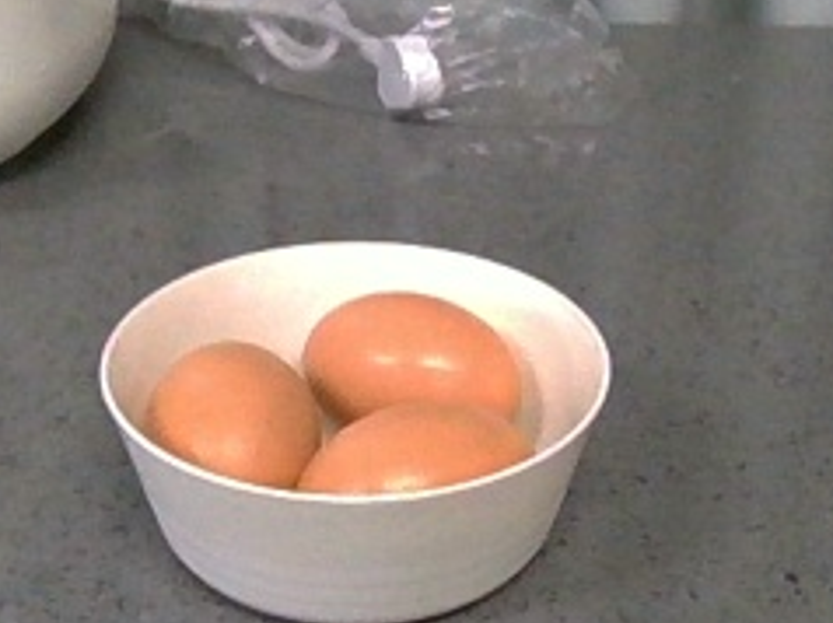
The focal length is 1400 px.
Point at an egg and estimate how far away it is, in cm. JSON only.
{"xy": [407, 449], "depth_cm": 30.1}
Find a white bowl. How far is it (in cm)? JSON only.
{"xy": [316, 558], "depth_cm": 29.3}
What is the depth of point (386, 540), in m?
0.289
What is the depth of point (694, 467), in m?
0.372
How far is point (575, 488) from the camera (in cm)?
36.3
